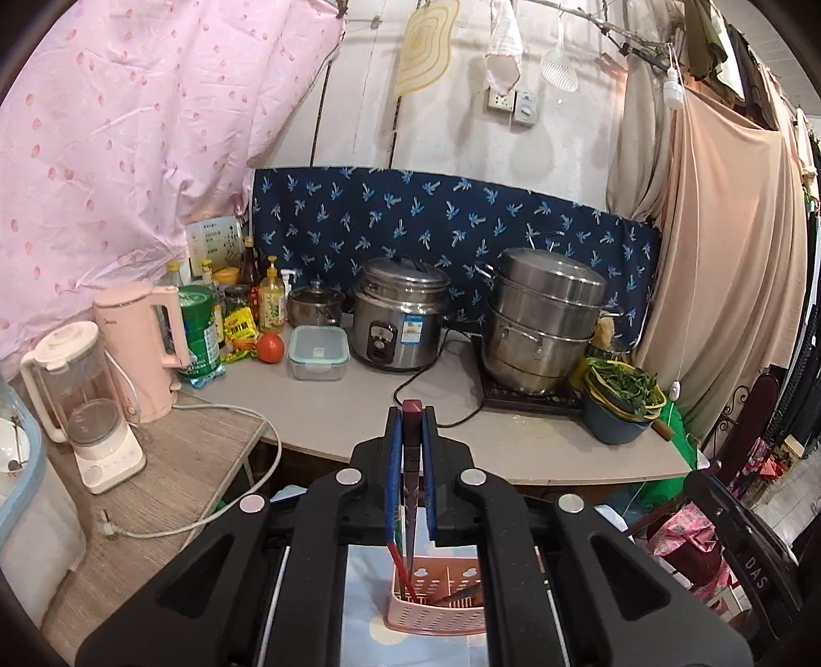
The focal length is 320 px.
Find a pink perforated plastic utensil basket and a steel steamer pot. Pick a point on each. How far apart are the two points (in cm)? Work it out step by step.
Pink perforated plastic utensil basket: at (434, 577), depth ≈ 29.5 cm
Steel steamer pot: at (400, 295), depth ≈ 74.8 cm
Difference in the image plane ≈ 38.8 cm
Depth difference = 74.8 − 29.5 = 45.3 cm
Total distance = √(difference in the image plane² + depth difference²) = √(38.8² + 45.3²) = 59.6 cm
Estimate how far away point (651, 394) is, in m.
0.591
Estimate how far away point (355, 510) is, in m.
0.069
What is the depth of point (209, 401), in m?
0.541
